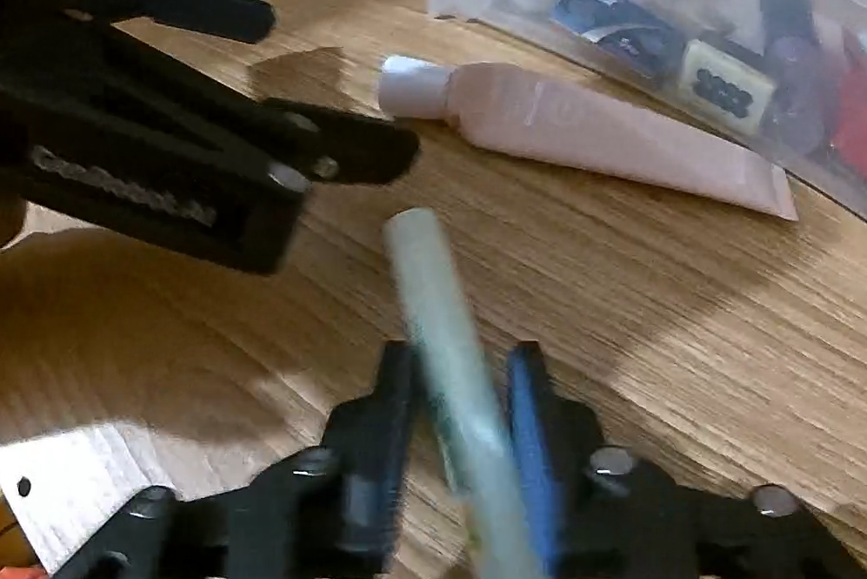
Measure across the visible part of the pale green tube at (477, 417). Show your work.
Actual size ≈ 1.4 cm
Edge pixels: (437, 430), (500, 411)
Apparent size = √((500 - 437)² + (430 - 411)²) = 66 px
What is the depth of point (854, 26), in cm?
11.2
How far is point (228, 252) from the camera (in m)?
0.089
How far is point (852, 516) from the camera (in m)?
0.095
